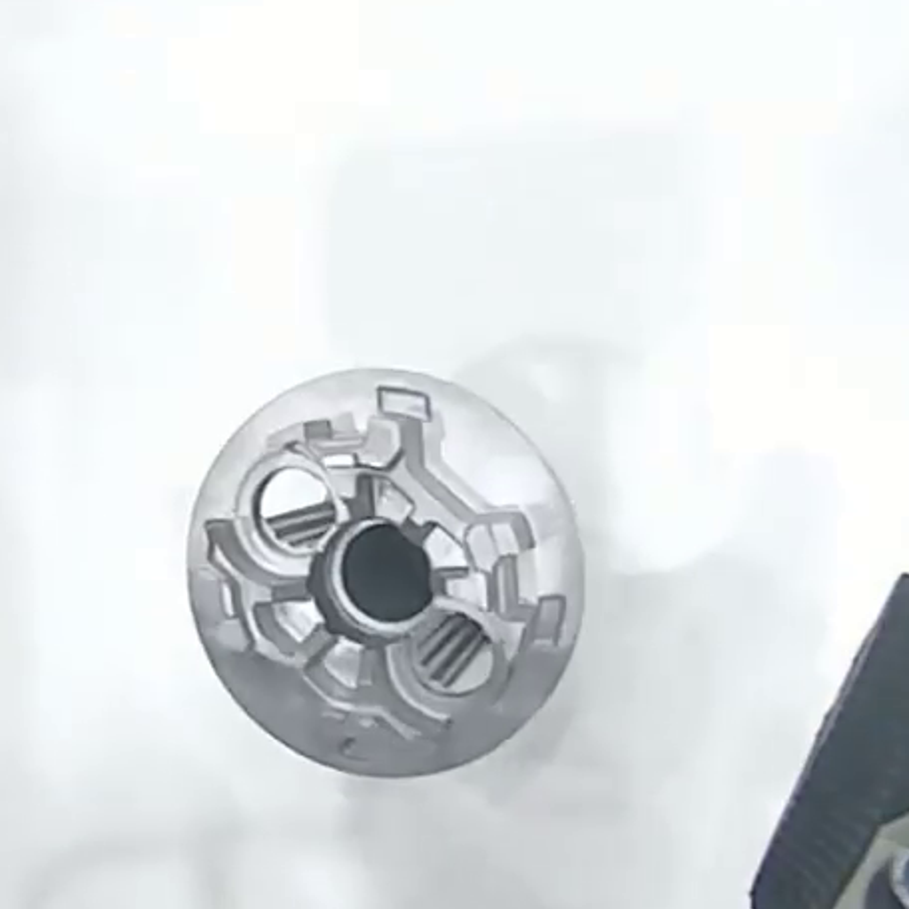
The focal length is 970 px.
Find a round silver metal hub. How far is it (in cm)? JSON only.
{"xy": [387, 581], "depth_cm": 13.3}
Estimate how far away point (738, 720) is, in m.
0.178
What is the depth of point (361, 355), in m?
0.186
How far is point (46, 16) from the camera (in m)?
0.192
